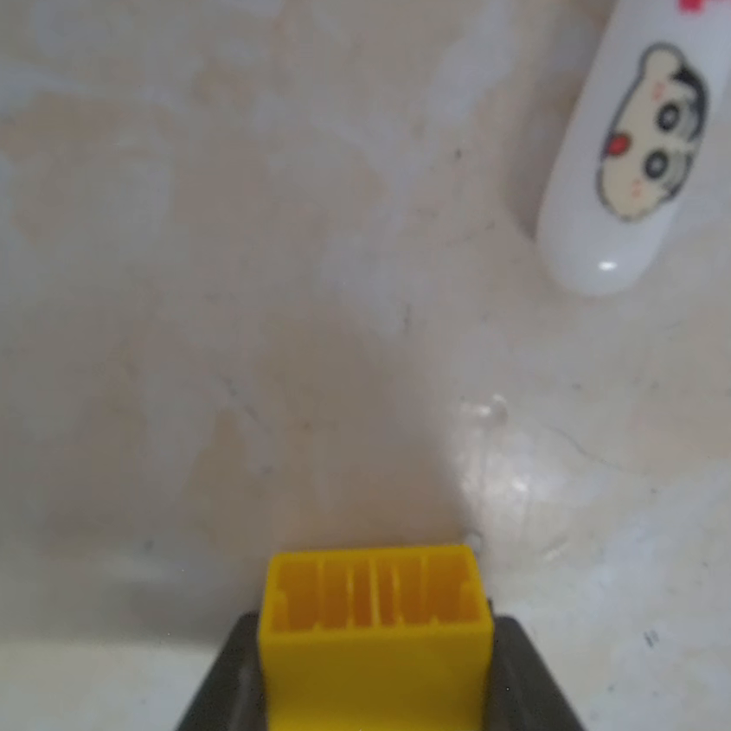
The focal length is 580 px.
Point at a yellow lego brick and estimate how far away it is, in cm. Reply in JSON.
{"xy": [372, 619], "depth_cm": 8.1}
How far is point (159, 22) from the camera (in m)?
0.06
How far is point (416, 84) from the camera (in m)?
0.07
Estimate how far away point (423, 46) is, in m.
0.07
